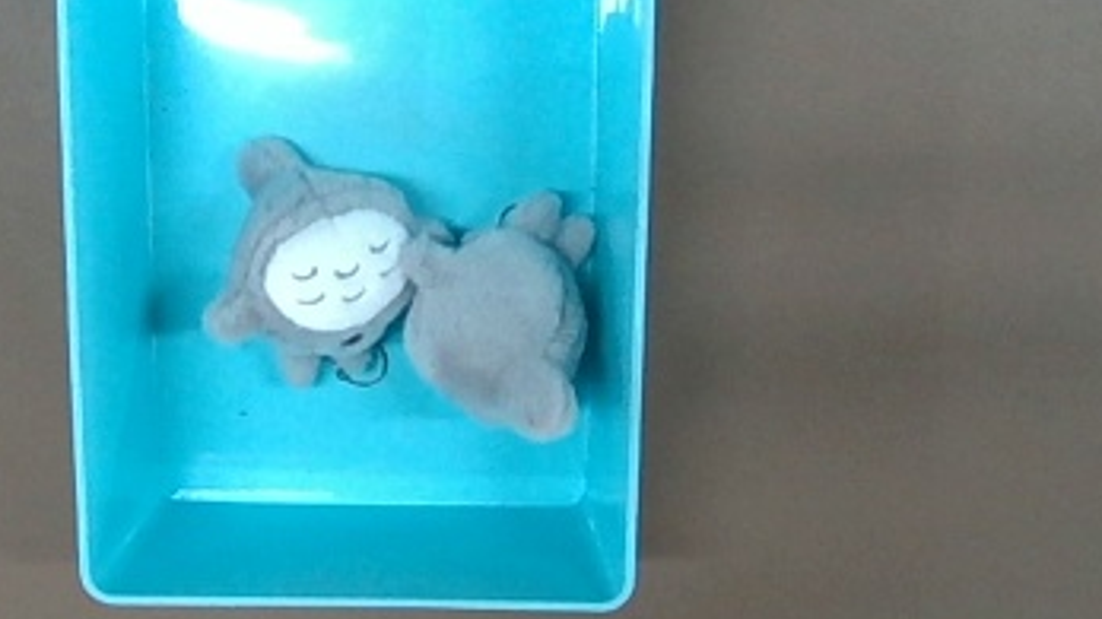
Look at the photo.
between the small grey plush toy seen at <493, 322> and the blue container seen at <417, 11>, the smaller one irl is the small grey plush toy.
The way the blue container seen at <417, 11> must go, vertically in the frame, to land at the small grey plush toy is down.
